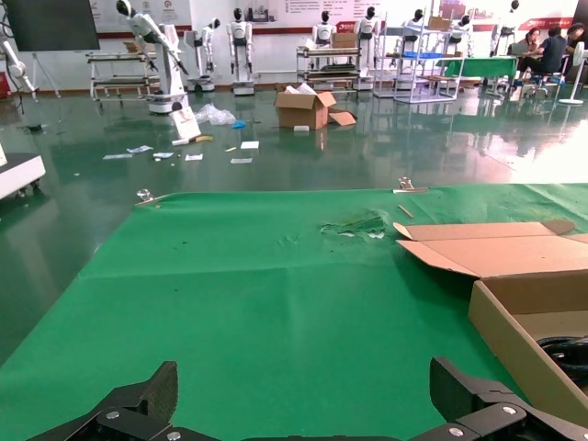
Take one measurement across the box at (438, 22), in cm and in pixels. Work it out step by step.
Actual span: about 26.0 cm
Edges: (428, 22), (450, 24)
Span in pixels = sqrt((450 - 428)^2 + (24 - 22)^2) = 22 px
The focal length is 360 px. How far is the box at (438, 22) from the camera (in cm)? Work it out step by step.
Distance from the camera = focal length * actual span / span in pixels = 360 * 26.0 / 22 = 425.5 cm
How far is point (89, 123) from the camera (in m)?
4.333
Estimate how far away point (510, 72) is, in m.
4.861
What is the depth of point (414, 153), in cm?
327.4
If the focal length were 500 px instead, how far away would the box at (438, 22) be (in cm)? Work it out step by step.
Distance from the camera = focal length * actual span / span in pixels = 500 * 26.0 / 22 = 590.9 cm
